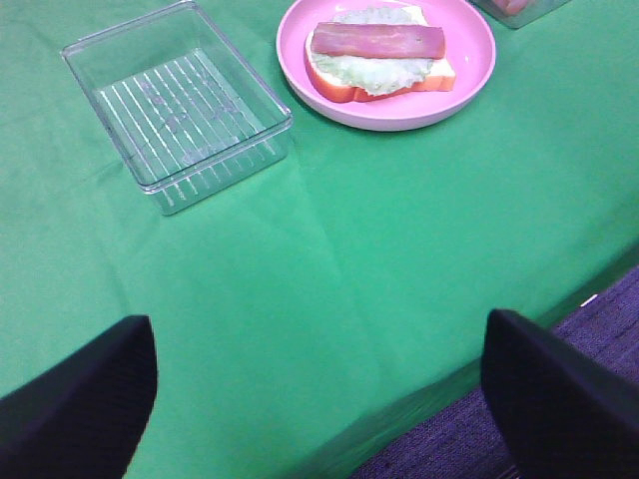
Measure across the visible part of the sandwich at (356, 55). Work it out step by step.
Actual span ~ 13.3 cm
Edge pixels: (306, 62), (444, 44)
Apparent span = sqrt((444 - 306)**2 + (62 - 44)**2) = 139 px
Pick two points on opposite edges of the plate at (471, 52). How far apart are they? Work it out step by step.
Actual span ~ 19.8 cm
Edge pixels: (281, 65), (493, 65)
Apparent span = 493 - 281 = 212 px
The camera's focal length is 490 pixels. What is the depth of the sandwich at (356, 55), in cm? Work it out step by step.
Depth = focal length * actual span / apparent span = 490 * 13.3 / 139 = 46.9 cm
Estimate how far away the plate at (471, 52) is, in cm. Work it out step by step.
Depth = focal length * actual span / apparent span = 490 * 19.8 / 212 = 45.8 cm
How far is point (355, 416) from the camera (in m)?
0.331
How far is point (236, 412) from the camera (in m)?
0.330
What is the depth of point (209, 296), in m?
0.373
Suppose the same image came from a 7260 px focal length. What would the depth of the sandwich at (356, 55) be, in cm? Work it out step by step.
Depth = focal length * actual span / apparent span = 7260 * 13.3 / 139 = 694.7 cm
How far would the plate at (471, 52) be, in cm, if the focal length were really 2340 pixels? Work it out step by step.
Depth = focal length * actual span / apparent span = 2340 * 19.8 / 212 = 218.5 cm
